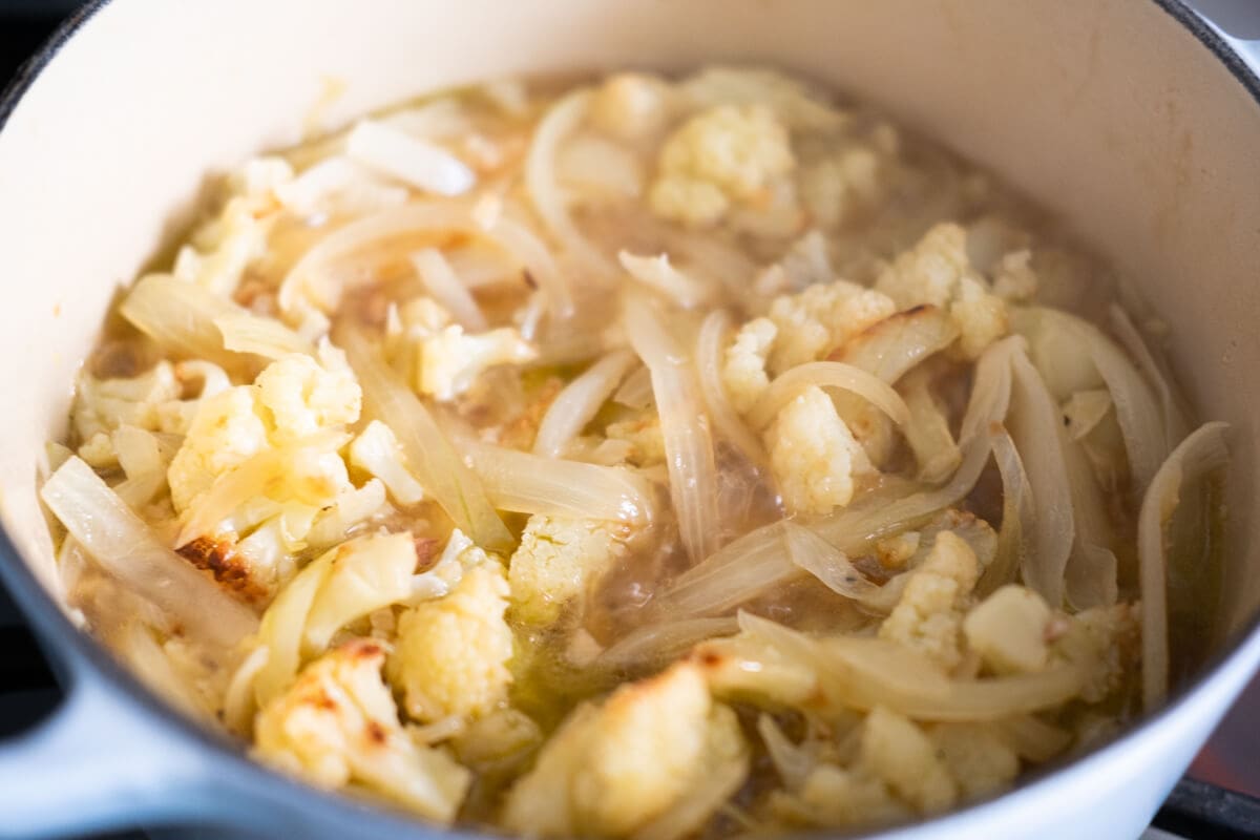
If I'm looking through this camera, how far away is the translucent onion slice at pixel (914, 679)? Give it in inches.
13.1 in.
What's the cauliflower floret at pixel (355, 734)'s width? Give it in inches.
1.0 in.
